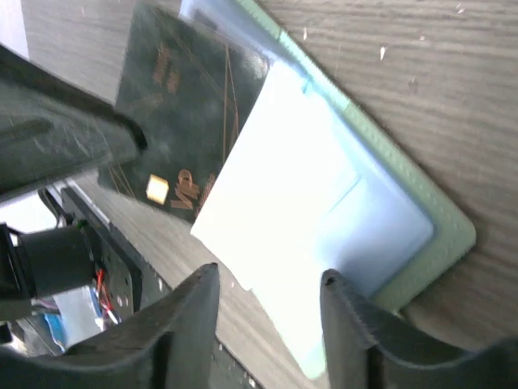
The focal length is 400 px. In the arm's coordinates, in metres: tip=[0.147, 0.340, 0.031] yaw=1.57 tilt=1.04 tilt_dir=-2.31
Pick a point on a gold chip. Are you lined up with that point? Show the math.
Gold chip: pixel (157, 189)
Spot straight below the gripper: (297, 267)
Offset right in the image ~ -0.066 m
Offset up in the image ~ 0.025 m
Image right, in the arm's axes = (cos(yaw), sin(yaw)) = (cos(1.57), sin(1.57)) = (0.001, 1.000)
Image up, in the arm's axes = (-sin(yaw), cos(yaw)) = (-1.000, 0.001)
Move = offset right * image right + offset up * image up = -0.066 * (0.001, 1.000) + 0.025 * (-1.000, 0.001) = (-0.025, -0.066) m
Goal = tip + move = (0.147, 0.340) + (-0.025, -0.066) = (0.122, 0.274) m
Distance to move = sqrt((-0.025)**2 + (-0.066)**2) = 0.071 m
Lined up (within 0.02 m)? 0.071 >= 0.02, so no
